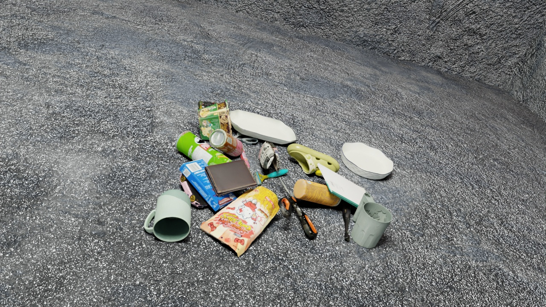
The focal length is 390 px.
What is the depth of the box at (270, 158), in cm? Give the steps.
Endpoints: (267, 141), (267, 170)
Real span ≈ 9.1 cm
Apparent span = 170 - 141 = 29 px
Depth = focal length * real span / apparent span = 390 * 9.1 / 29 = 122.4 cm
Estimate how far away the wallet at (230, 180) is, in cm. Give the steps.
Endpoints: (210, 182), (249, 170)
Real span ≈ 11.3 cm
Apparent span = sqrt((249 - 210)^2 + (182 - 170)^2) = 41 px
Depth = focal length * real span / apparent span = 390 * 11.3 / 41 = 107.5 cm
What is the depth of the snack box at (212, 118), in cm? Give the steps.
Endpoints: (207, 101), (207, 140)
Real span ≈ 13.1 cm
Apparent span = 140 - 101 = 39 px
Depth = focal length * real span / apparent span = 390 * 13.1 / 39 = 131.0 cm
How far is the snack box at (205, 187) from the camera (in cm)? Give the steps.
Endpoints: (187, 162), (225, 205)
Real span ≈ 15.9 cm
Apparent span = sqrt((225 - 187)^2 + (205 - 162)^2) = 57 px
Depth = focal length * real span / apparent span = 390 * 15.9 / 57 = 108.8 cm
